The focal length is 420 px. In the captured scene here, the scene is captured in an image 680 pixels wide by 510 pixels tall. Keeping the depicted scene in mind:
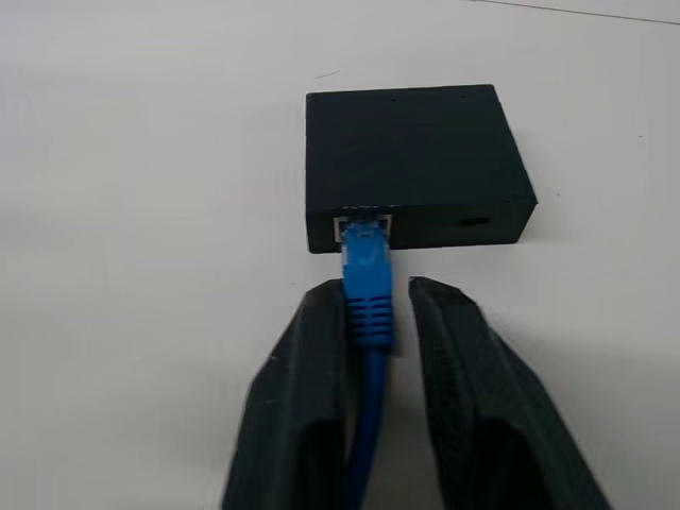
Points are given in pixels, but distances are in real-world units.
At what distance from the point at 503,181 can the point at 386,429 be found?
0.207 feet

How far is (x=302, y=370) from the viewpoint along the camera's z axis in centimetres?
6.5

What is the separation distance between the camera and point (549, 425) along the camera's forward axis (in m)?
0.059

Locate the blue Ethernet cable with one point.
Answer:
[369,281]

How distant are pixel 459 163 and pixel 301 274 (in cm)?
4.9

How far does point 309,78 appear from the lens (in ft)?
0.497

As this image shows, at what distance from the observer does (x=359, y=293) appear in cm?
8.7

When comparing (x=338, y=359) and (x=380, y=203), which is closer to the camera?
(x=338, y=359)

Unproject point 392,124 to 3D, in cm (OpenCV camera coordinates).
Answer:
(1.6, -3.4, 11.0)

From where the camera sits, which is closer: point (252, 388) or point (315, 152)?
point (252, 388)

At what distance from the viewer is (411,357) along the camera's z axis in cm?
9.5

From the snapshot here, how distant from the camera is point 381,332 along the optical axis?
0.279 ft

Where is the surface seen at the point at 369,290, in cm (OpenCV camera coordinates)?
(0.7, 0.8, 8.7)

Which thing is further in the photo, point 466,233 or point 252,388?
point 466,233

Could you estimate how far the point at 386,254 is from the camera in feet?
0.303

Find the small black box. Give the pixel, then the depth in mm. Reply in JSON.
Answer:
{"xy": [414, 159], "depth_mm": 104}

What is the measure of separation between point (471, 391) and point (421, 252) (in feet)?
0.174

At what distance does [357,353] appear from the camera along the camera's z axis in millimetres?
86
